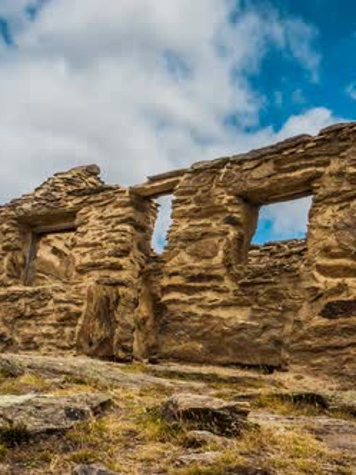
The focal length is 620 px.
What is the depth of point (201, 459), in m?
3.71
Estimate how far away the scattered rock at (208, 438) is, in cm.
412.9
